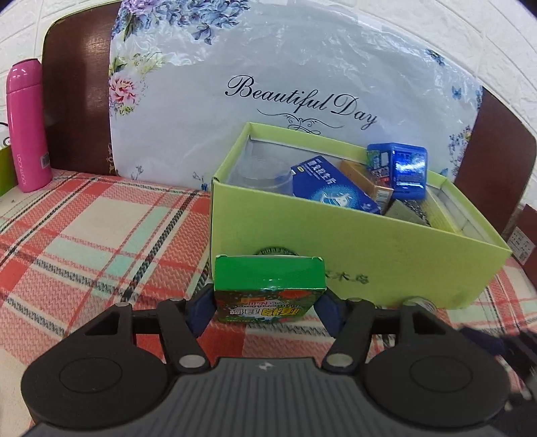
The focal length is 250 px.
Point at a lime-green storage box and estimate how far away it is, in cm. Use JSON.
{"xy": [381, 260], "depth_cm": 16.2}
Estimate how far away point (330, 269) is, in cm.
17.0
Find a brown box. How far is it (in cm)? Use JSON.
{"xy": [375, 188], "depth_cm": 21.0}
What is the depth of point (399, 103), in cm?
23.5
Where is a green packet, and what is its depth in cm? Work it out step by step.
Position in the image: (256, 287)
Endpoints: (214, 288), (325, 289)
Span in pixels = √((325 - 214)² + (289 - 288)²) = 111 px
Physical span ≈ 5.2 cm
Distance from the camera = focal length × physical span / span in pixels = 250 × 5.2 / 111 = 11.7 cm
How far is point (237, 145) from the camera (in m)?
0.196
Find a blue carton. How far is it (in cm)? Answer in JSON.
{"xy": [318, 181], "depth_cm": 21.6}
